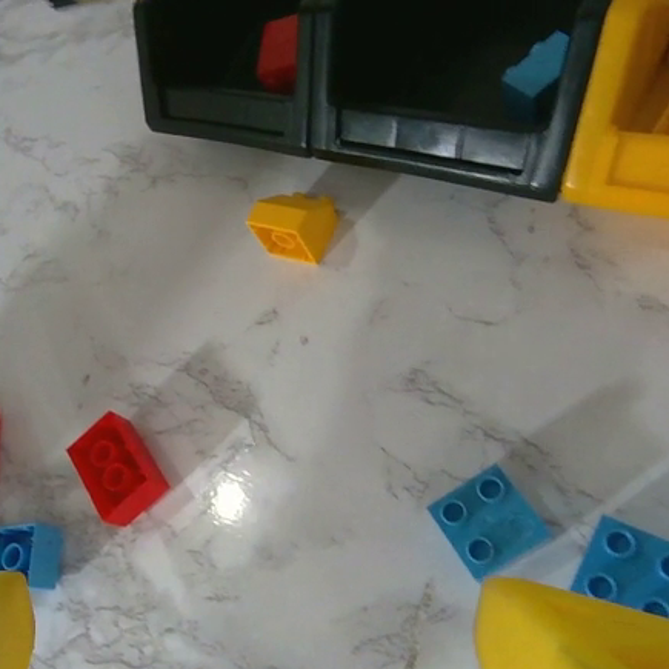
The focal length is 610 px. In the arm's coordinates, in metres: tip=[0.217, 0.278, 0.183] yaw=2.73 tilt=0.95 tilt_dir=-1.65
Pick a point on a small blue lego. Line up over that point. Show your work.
Small blue lego: at (29, 549)
Going straight down, the gripper lands at: (437, 640)
Offset right in the picture ≈ -0.188 m
Offset up in the picture ≈ 0.042 m
Picture right, in the arm's axes = (cos(yaw), sin(yaw)) = (cos(2.73), sin(2.73)) = (-0.916, 0.400)
Picture up, in the arm's axes = (-sin(yaw), cos(yaw)) = (-0.400, -0.916)
Move = offset right * picture right + offset up * picture up = -0.188 * (-0.916, 0.400) + 0.042 * (-0.400, -0.916) = (0.155, -0.114) m
New position = tip + move = (0.217, 0.278) + (0.155, -0.114) = (0.372, 0.164) m
Distance to move = sqrt(0.155^2 + (-0.114)^2) = 0.192 m
Lined up already (within 0.02 m)? 0.192 >= 0.02, so no
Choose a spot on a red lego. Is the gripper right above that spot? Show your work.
Red lego: at (122, 477)
Going straight down, the gripper lands at: (437, 640)
Offset right in the picture ≈ -0.137 m
Offset up in the picture ≈ 0.074 m
Picture right, in the arm's axes = (cos(yaw), sin(yaw)) = (cos(2.73), sin(2.73)) = (-0.916, 0.400)
Picture up, in the arm's axes = (-sin(yaw), cos(yaw)) = (-0.400, -0.916)
Move = offset right * picture right + offset up * picture up = -0.137 * (-0.916, 0.400) + 0.074 * (-0.400, -0.916) = (0.096, -0.123) m
New position = tip + move = (0.217, 0.278) + (0.096, -0.123) = (0.313, 0.155) m
Distance to move = sqrt(0.096^2 + (-0.123)^2) = 0.156 m
Lined up (within 0.02 m)? 0.156 >= 0.02, so no
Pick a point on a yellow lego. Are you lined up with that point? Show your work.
Yellow lego: at (292, 226)
Going straight down, the gripper lands at: (437, 640)
Offset right in the picture ≈ -0.038 m
Offset up in the picture ≈ 0.183 m
Picture right, in the arm's axes = (cos(yaw), sin(yaw)) = (cos(2.73), sin(2.73)) = (-0.916, 0.400)
Picture up, in the arm's axes = (-sin(yaw), cos(yaw)) = (-0.400, -0.916)
Move = offset right * picture right + offset up * picture up = -0.038 * (-0.916, 0.400) + 0.183 * (-0.400, -0.916) = (-0.038, -0.183) m
New position = tip + move = (0.217, 0.278) + (-0.038, -0.183) = (0.179, 0.095) m
Distance to move = sqrt((-0.038)^2 + (-0.183)^2) = 0.187 m
Lined up (within 0.02 m)? 0.187 >= 0.02, so no
